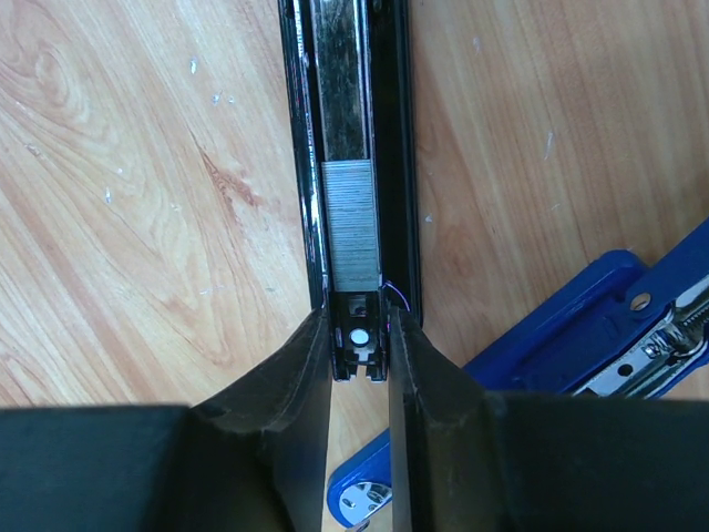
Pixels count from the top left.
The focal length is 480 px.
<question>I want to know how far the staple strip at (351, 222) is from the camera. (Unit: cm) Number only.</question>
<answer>13.3</answer>
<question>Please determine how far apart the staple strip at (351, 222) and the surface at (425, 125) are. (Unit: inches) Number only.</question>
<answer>1.4</answer>
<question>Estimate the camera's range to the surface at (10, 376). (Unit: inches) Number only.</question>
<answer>8.0</answer>
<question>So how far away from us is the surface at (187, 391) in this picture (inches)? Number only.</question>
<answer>7.5</answer>
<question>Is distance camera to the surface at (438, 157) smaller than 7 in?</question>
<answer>Yes.</answer>
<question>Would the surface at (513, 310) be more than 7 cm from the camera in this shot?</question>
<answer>Yes.</answer>
